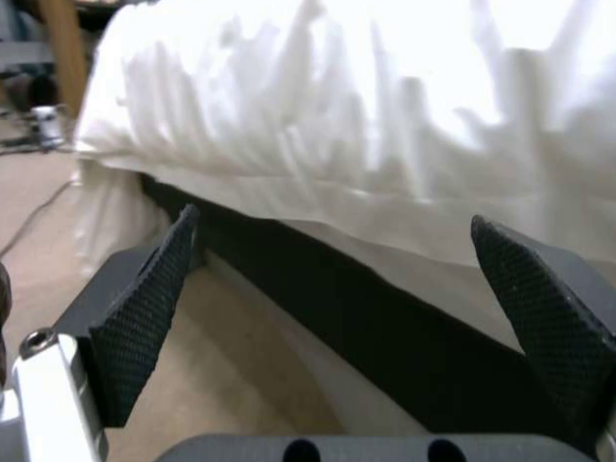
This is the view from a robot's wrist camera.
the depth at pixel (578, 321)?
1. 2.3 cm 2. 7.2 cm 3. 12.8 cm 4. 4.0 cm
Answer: 2
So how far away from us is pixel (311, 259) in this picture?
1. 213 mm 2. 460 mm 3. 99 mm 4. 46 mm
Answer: 2
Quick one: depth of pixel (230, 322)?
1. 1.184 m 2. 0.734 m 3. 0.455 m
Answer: 2
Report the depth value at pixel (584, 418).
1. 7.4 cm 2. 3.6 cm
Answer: 1
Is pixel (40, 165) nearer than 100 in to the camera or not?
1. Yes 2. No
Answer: 1
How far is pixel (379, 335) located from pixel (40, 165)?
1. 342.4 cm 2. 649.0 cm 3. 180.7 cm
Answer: 3
